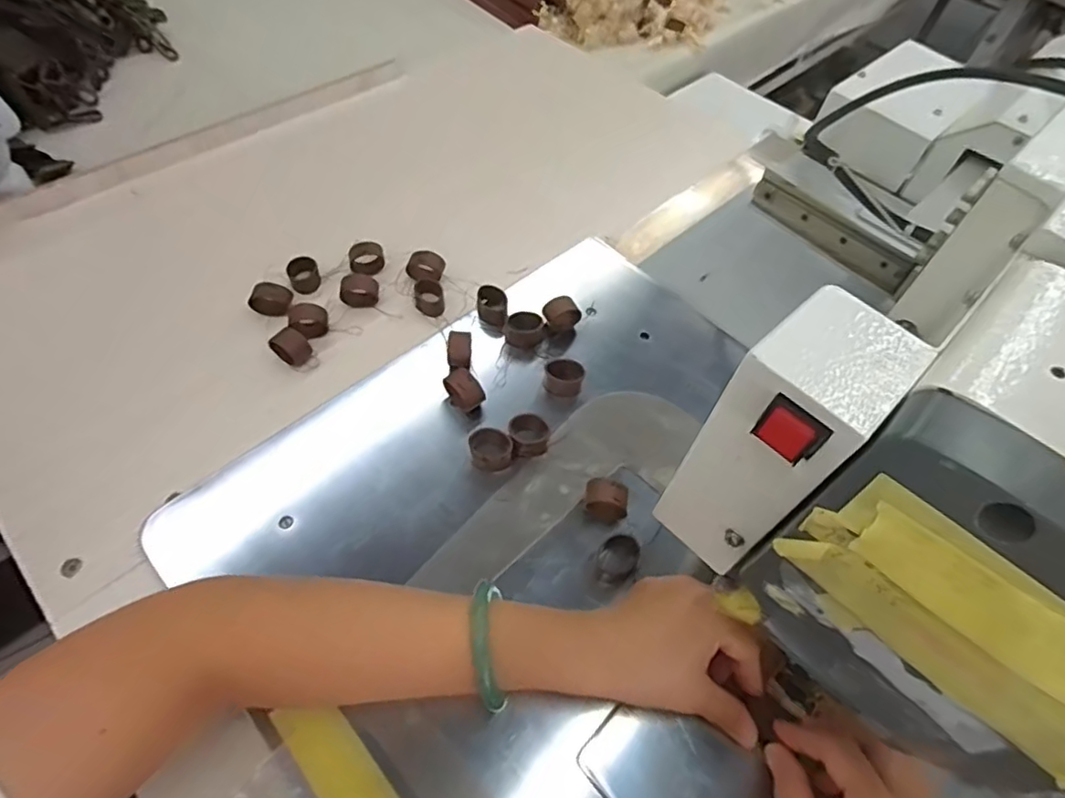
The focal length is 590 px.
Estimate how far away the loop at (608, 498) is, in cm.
41.1
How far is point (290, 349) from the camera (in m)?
0.468
